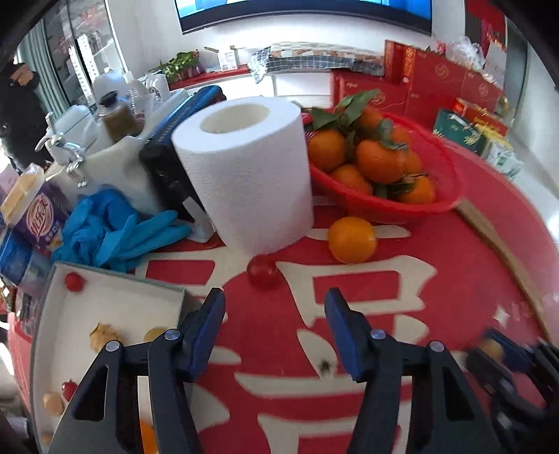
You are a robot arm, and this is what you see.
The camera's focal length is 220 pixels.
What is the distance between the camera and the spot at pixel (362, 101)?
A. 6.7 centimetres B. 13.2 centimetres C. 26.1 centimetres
B
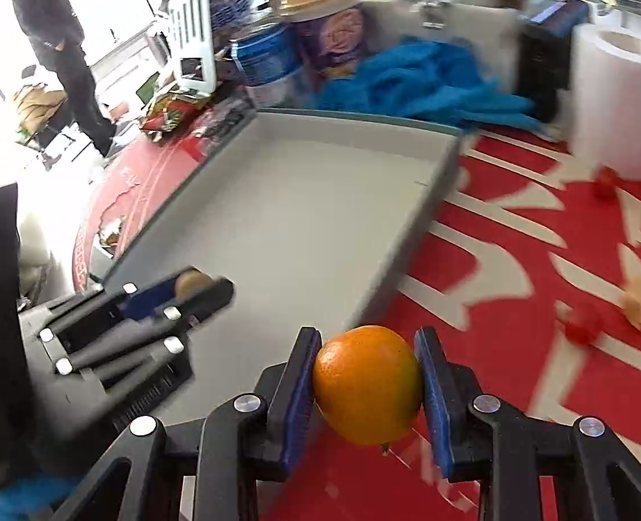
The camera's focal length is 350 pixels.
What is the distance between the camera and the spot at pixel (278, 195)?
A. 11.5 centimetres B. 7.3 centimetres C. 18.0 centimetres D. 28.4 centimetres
D
